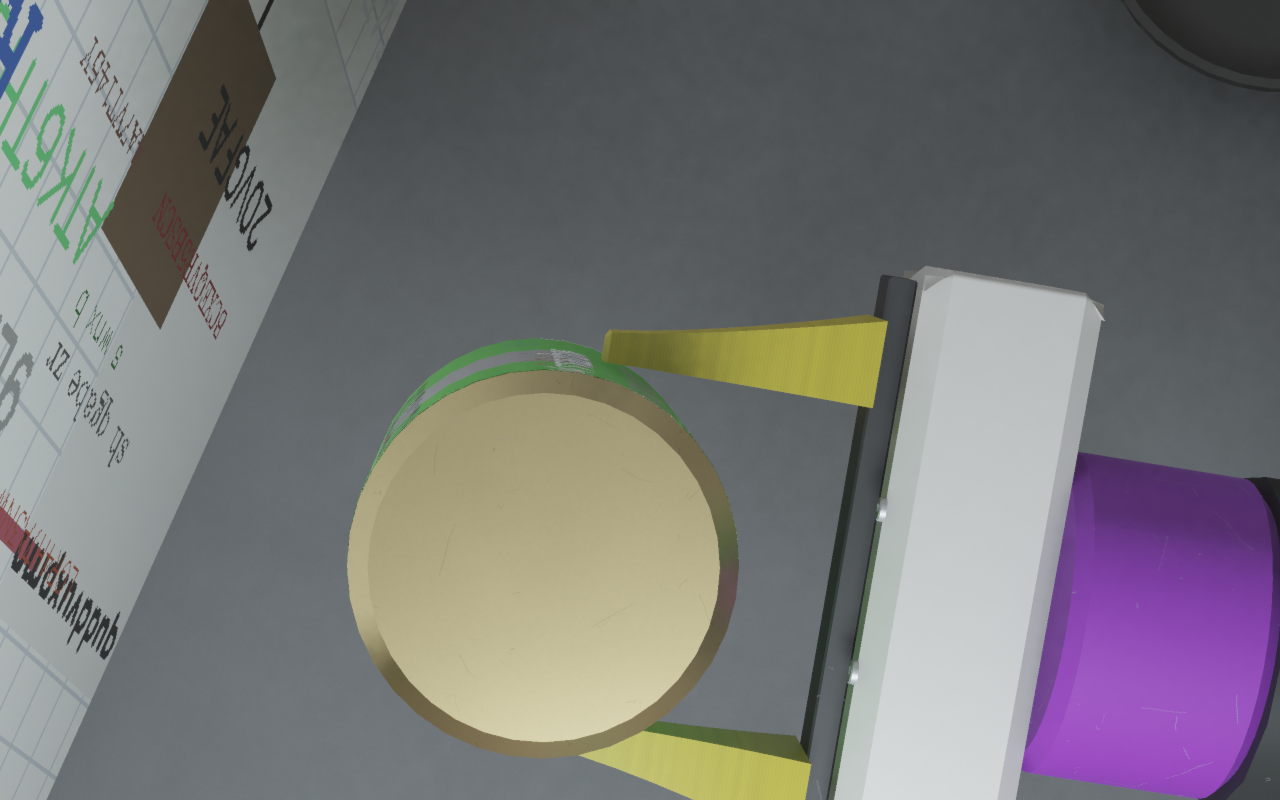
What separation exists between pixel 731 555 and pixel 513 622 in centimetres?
4.3

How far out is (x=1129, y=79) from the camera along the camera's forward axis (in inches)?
31.87

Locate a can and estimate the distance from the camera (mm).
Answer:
[541,552], 501 mm

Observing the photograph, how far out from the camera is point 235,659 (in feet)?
2.50

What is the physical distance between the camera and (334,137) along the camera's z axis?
2.614 ft

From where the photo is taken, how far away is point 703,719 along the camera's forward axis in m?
0.75

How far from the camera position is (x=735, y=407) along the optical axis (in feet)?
2.56

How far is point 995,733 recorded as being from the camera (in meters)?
0.55

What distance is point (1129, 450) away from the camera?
2.541 feet

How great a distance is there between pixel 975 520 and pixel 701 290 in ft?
0.86

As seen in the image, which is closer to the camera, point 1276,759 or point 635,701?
point 635,701

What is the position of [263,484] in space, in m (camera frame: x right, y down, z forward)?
(-0.109, 0.025, 0.776)

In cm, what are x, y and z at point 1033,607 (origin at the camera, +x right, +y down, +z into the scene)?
(8.0, 4.2, 54.4)

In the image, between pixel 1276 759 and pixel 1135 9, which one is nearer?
pixel 1276 759

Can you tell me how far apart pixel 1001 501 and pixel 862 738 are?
0.184ft

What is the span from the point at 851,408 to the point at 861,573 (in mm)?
229

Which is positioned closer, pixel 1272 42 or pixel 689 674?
pixel 689 674

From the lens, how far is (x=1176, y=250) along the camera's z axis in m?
0.79
